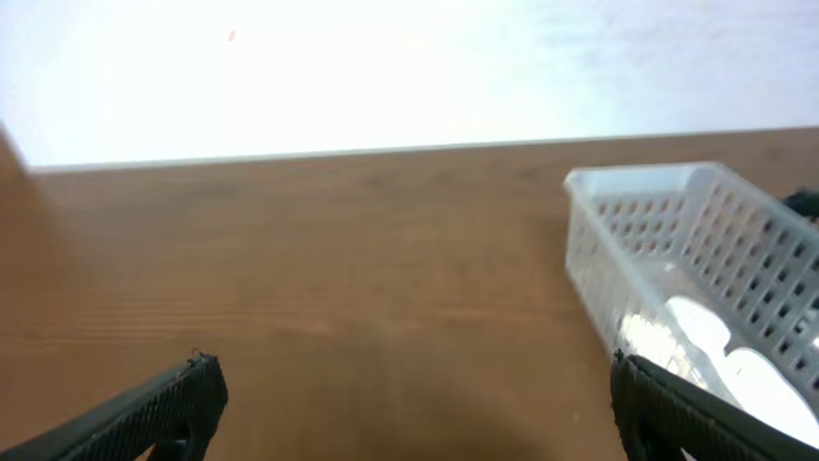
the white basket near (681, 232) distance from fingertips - 0.35 metres
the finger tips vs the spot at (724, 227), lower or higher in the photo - lower
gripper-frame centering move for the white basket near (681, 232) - 0.23 metres right, 0.08 metres down
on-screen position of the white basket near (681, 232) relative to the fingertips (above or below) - above
